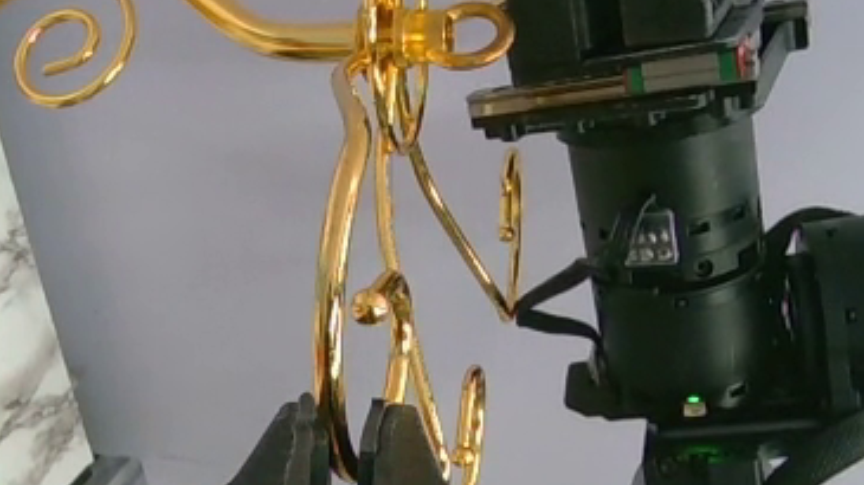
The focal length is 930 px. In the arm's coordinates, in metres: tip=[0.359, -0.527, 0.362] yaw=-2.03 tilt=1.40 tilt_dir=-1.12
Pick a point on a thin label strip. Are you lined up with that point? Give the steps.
Thin label strip: pixel (611, 86)
Spot straight below the gripper: left of the picture
Gap right in the picture ≈ 0.109 m
Gap up in the picture ≈ 0.078 m
Picture right, in the arm's axes = (cos(yaw), sin(yaw)) = (cos(-2.03), sin(-2.03)) = (-0.443, -0.896)
Picture up, in the arm's axes = (-sin(yaw), cos(yaw)) = (0.896, -0.443)
Move = gap right * picture right + gap up * picture up = 0.109 * (-0.443, -0.896) + 0.078 * (0.896, -0.443) = (0.022, -0.132) m
New position = tip + move = (0.359, -0.527) + (0.022, -0.132) = (0.381, -0.659) m
Distance to move = sqrt(0.022^2 + (-0.132)^2) = 0.134 m
Lined up (within 0.02 m)? 0.134 >= 0.02, so no
